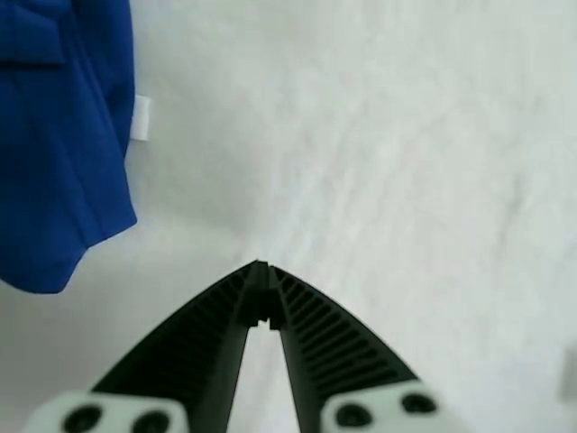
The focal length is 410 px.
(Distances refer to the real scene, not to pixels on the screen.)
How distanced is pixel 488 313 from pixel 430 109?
75mm

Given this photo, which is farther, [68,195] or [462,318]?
[462,318]

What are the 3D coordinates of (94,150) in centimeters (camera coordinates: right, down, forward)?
(-5.5, -1.9, 11.6)

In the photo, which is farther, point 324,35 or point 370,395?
point 324,35

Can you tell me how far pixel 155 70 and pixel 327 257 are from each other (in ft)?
0.267

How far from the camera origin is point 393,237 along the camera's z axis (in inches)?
5.42

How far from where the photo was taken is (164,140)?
131 mm

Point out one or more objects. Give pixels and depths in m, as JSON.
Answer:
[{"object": "blue shirt", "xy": [54, 135], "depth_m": 0.111}]

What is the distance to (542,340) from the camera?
0.484 ft

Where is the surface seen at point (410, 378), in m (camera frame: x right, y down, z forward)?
(0.025, 0.033, 0.084)

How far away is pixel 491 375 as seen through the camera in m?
0.152

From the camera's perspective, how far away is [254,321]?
119 millimetres

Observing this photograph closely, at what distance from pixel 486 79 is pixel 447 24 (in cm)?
2.0

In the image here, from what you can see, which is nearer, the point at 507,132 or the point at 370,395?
the point at 370,395

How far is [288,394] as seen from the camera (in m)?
0.157

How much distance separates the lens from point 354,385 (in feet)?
0.270

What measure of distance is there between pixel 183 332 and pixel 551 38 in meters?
0.131

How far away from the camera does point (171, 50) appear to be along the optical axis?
0.123 metres
